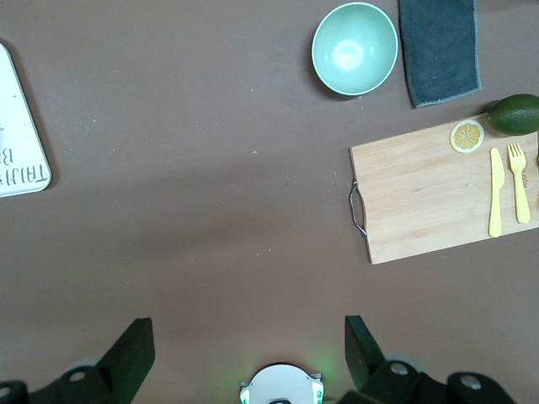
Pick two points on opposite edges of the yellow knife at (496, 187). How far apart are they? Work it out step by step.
True size ≈ 16.9 cm
Endpoints: (495, 237), (497, 149)
Size in pixels = √((497 - 495)² + (237 - 149)²) = 88 px
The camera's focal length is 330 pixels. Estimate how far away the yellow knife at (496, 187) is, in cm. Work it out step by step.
Depth = focal length × true size / size in pixels = 330 × 16.9 / 88 = 63.4 cm
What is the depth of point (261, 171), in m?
0.602
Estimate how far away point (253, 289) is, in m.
0.669
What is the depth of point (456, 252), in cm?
64.5
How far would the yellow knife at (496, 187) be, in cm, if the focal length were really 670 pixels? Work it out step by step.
Depth = focal length × true size / size in pixels = 670 × 16.9 / 88 = 128.7 cm
